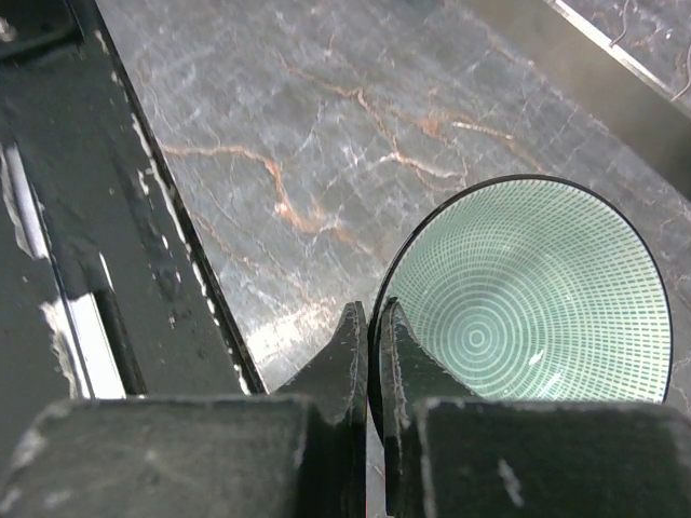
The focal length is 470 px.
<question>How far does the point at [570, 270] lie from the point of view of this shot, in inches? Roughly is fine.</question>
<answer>6 in.</answer>
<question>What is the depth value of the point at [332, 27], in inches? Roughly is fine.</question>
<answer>11 in.</answer>
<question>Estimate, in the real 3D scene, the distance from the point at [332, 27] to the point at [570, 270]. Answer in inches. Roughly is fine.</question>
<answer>8 in.</answer>
